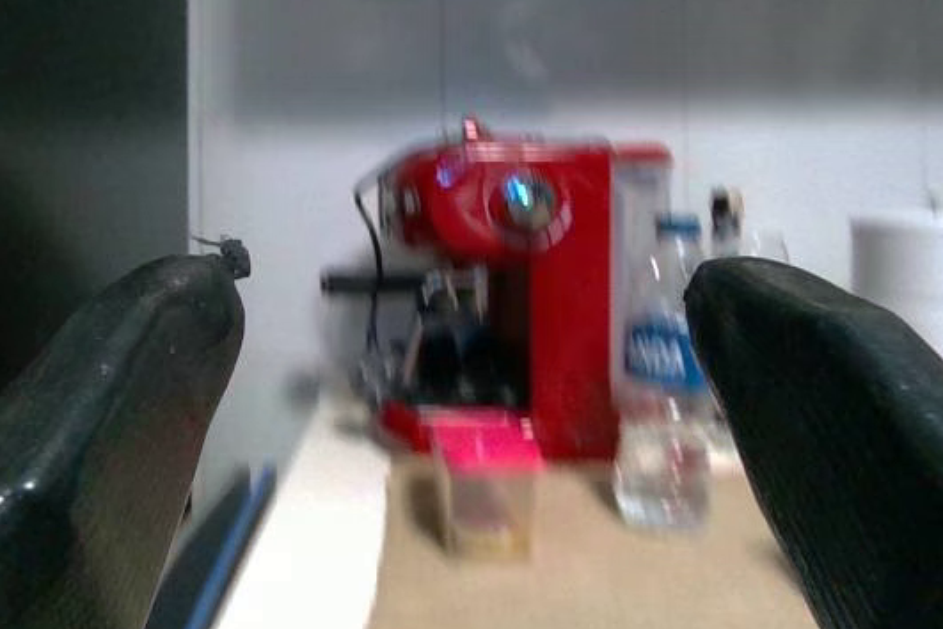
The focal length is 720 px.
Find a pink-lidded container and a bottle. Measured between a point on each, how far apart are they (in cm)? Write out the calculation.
Pink-lidded container: at (489, 464), depth ≈ 41.8 cm
Bottle: at (663, 393), depth ≈ 44.8 cm
Offset across the image ≈ 11.6 cm
Depth offset = 44.8 - 41.8 = 3.0 cm
Straight-line distance = √(offset across the image² + depth offset²) = √(11.6² + 3.0²) = 12.0 cm
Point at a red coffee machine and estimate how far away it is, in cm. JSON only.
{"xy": [553, 215], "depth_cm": 57.2}
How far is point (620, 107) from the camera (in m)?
0.819
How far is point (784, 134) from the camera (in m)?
0.828
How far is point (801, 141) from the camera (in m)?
0.830
